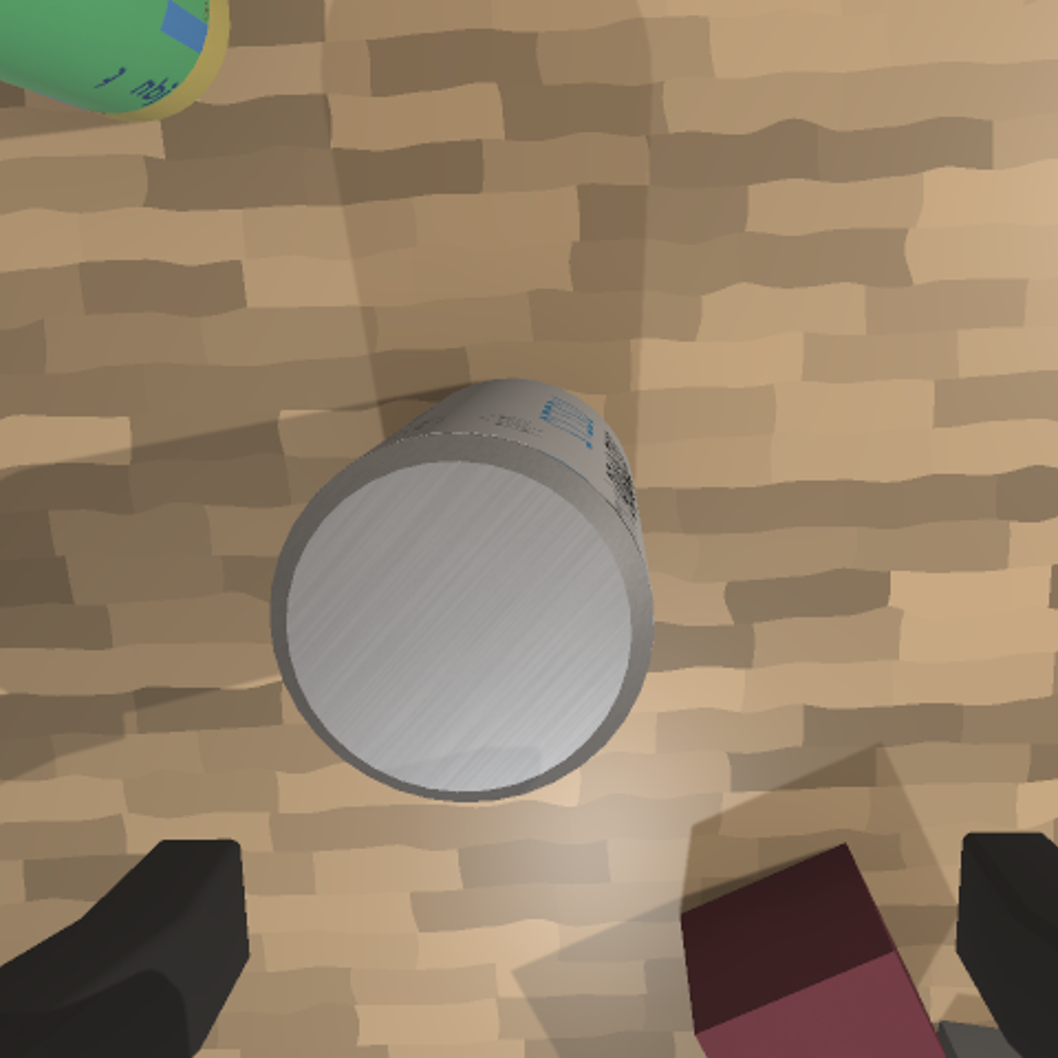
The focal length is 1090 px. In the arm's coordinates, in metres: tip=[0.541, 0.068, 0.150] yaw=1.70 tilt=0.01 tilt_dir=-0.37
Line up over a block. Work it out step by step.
Block: pixel (803, 970)
Spot straight below the gripper: (601, 708)
Gap right in the image ≈ 0.050 m
Gap up in the image ≈ -0.101 m
Image right, in the arm's axes = (cos(yaw), sin(yaw)) = (cos(1.70), sin(1.70)) = (-0.129, 0.992)
Image up, in the arm's axes = (-sin(yaw), cos(yaw)) = (-0.992, -0.129)
Move = gap right × image right + gap up × image up = 0.050 × (-0.129, 0.992) + (-0.101) × (-0.992, -0.129) = (0.094, 0.063) m
Goal = tip + move = (0.541, 0.068) + (0.094, 0.063) = (0.635, 0.131) m
Distance to move = √(0.094² + 0.063²) = 0.113 m
Already lined up (within 0.02 m)? 0.113 ≥ 0.02, so no
